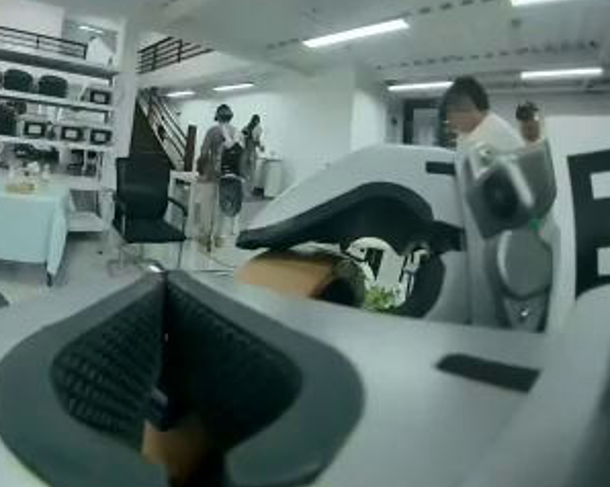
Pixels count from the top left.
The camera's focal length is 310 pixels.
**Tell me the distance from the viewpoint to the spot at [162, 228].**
~2.31 m

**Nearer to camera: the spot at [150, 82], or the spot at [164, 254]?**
the spot at [164, 254]

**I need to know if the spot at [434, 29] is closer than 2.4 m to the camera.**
no

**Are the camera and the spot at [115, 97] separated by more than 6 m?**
no

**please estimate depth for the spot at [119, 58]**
~2.56 m

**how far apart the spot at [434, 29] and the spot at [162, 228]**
~4.05 m

